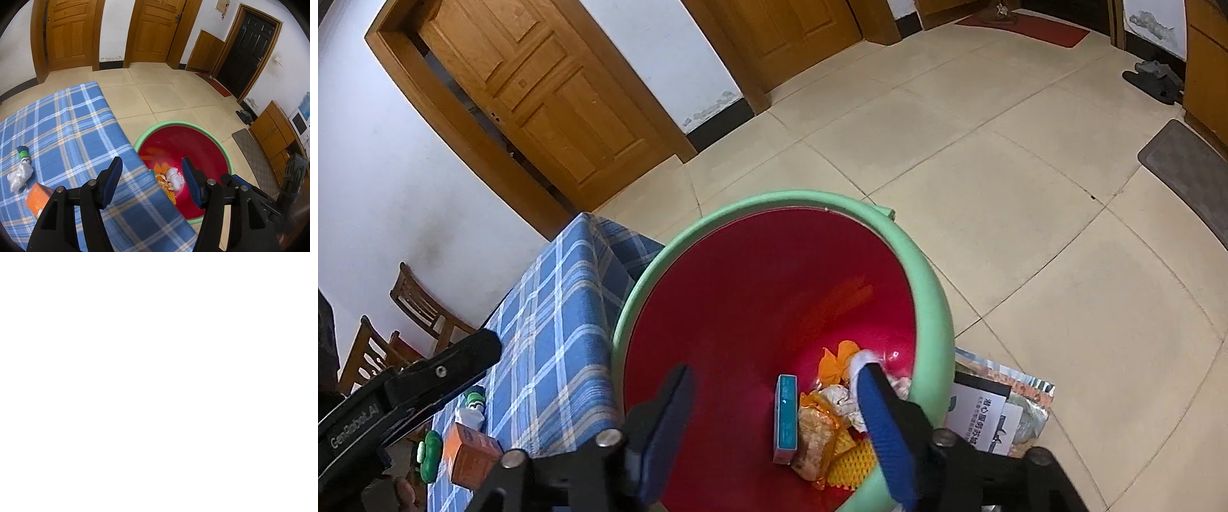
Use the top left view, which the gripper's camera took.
> Depth of the spot at 164,107 minus depth of the worktop seen at 73,124? [feet] Tell me briefly.
3.2 ft farther.
> At what distance from the camera does the spot at 158,191 appear? [feet] Tell me briefly.
Estimated at 0.5 ft.
> Would you say the spot at 157,35 is behind the spot at 217,84, depth-wise, from the camera's view? (yes/no)
no
> between the spot at 102,119 and the spot at 210,72 which is further from camera
Answer in a sentence.
The spot at 210,72 is farther.
> Camera-to-spot at 249,134 range? [feet] Tell me briefly.
About 4.2 ft.
